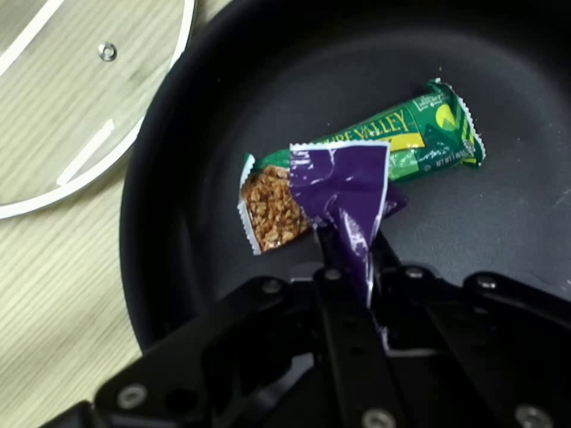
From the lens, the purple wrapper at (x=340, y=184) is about 15 cm away.
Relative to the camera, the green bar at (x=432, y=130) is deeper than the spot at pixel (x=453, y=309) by 13 cm.
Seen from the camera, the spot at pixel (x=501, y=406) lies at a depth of 7 cm.
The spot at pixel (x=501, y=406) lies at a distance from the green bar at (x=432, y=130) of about 18 cm.
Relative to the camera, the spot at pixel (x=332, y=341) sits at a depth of 9 cm.
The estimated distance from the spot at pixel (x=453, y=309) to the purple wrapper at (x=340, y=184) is 6 cm.
